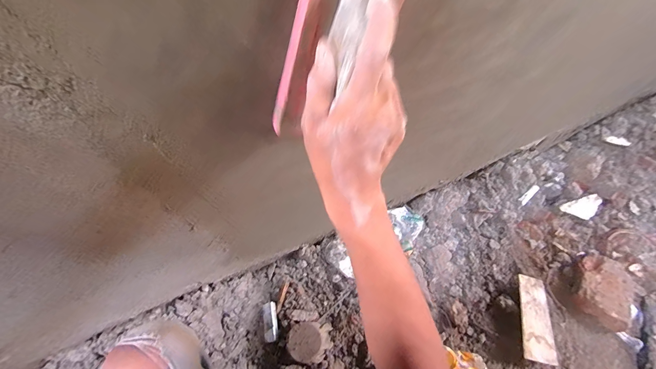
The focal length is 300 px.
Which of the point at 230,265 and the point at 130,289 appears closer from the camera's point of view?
the point at 130,289

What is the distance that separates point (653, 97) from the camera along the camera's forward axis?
1.01 m

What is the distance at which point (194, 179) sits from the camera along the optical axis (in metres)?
0.34

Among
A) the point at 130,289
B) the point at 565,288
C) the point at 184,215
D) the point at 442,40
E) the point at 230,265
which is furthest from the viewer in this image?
the point at 565,288

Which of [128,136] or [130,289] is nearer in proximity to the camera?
[128,136]

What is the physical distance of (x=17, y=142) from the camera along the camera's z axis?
221 millimetres

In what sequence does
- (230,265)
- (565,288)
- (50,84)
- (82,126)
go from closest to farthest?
(50,84) < (82,126) < (230,265) < (565,288)

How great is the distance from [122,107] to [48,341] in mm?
623

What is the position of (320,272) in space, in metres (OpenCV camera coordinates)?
(-0.019, 0.232, 0.796)

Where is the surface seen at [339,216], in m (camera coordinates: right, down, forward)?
(0.009, 0.027, 0.261)

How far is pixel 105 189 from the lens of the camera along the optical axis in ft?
0.97

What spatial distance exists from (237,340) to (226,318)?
57 mm

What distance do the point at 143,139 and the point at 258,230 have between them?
12.11 inches

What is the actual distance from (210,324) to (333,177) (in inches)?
25.14

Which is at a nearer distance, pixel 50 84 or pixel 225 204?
pixel 50 84

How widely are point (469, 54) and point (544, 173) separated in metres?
0.75

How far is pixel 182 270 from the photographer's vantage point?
0.56m

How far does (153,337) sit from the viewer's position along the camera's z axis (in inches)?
14.59

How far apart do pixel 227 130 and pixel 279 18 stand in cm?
11.8

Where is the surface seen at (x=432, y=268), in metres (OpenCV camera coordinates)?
(0.268, 0.215, 0.777)

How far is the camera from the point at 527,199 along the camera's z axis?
860mm

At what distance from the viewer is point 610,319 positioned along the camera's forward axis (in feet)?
2.28

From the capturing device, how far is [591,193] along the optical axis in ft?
2.88
